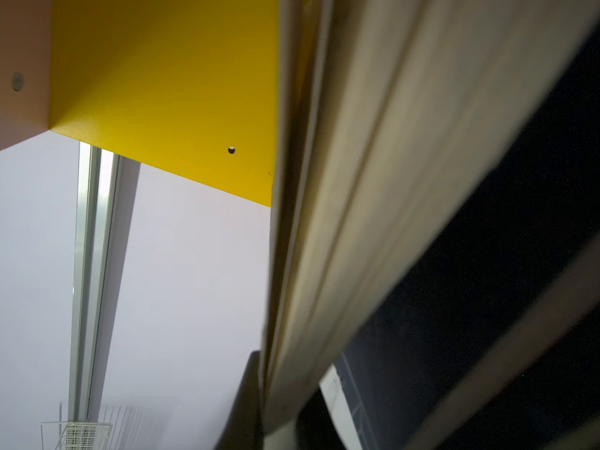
<question>What distance is the surface at 203,425 from the camera at? Reply in plain English.</question>
<answer>Seen from the camera, the surface at 203,425 lies at a depth of 65.1 centimetres.</answer>
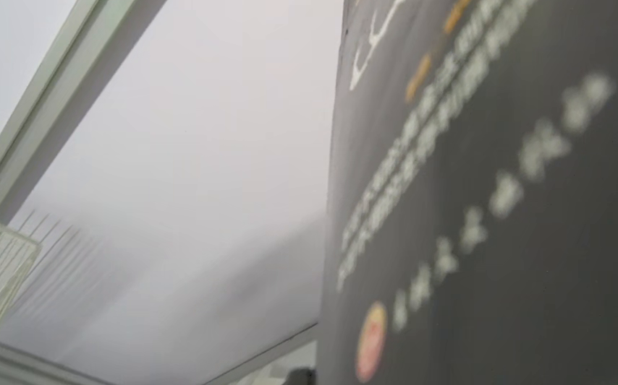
<question>What distance is the surface at 284,188 from the camera at? Reply in plain English.</question>
<answer>Seen from the camera, the surface at 284,188 lies at a depth of 48.9 centimetres.</answer>
